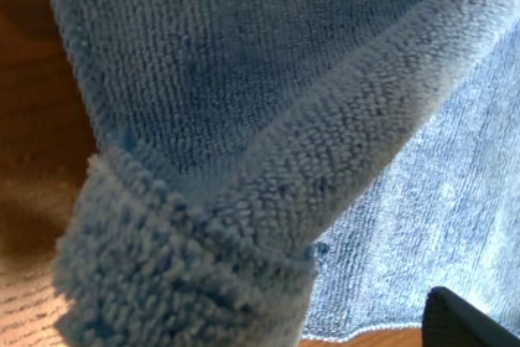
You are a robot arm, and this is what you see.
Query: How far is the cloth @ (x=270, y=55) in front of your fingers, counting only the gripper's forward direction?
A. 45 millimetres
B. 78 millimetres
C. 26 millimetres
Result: A
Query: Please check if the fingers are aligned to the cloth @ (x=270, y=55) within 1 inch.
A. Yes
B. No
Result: B
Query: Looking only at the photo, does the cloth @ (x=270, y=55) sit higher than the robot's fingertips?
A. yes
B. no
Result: A
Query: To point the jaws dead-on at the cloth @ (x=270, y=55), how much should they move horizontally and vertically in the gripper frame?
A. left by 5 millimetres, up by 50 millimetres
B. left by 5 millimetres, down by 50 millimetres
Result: A
